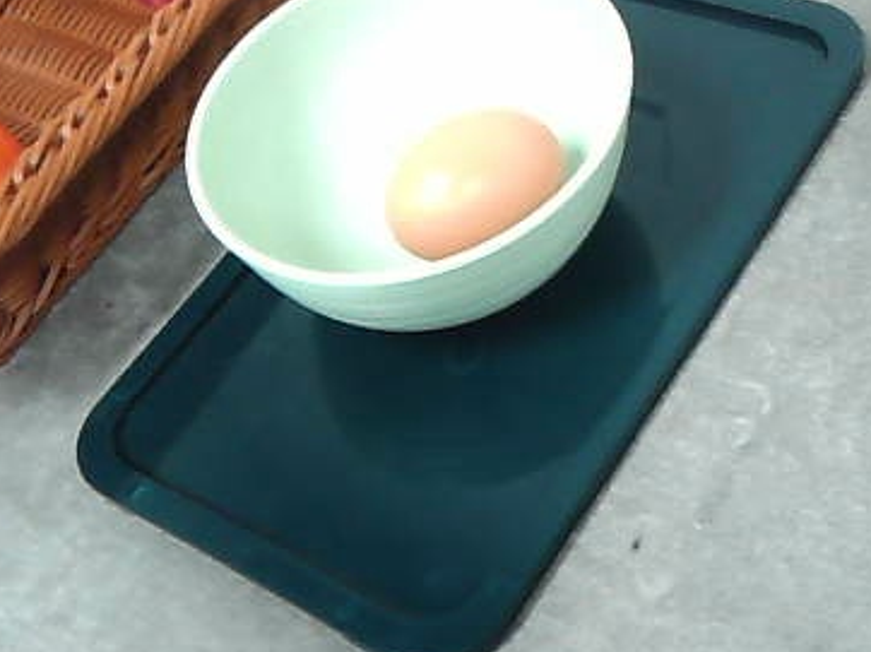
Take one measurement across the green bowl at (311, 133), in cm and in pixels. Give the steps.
Real size ~ 12.8 cm
Edges: (188, 138), (626, 138)
Size in the image = 626 - 188 = 438 px
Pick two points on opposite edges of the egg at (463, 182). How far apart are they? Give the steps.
Real size ~ 5.6 cm
Edges: (393, 230), (547, 127)
Size in the image = sqrt((547 - 393)**2 + (230 - 127)**2) = 185 px
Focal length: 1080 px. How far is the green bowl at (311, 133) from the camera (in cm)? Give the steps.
Depth = focal length * real size / size in the image = 1080 * 12.8 / 438 = 31.6 cm
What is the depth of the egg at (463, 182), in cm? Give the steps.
Depth = focal length * real size / size in the image = 1080 * 5.6 / 185 = 32.7 cm
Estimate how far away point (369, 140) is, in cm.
36.0
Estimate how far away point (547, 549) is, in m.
0.30
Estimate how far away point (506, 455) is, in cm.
32.1
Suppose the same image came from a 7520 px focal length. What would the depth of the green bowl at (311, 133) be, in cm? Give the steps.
Depth = focal length * real size / size in the image = 7520 * 12.8 / 438 = 219.8 cm
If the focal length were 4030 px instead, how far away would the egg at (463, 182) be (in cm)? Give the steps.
Depth = focal length * real size / size in the image = 4030 * 5.6 / 185 = 122.0 cm
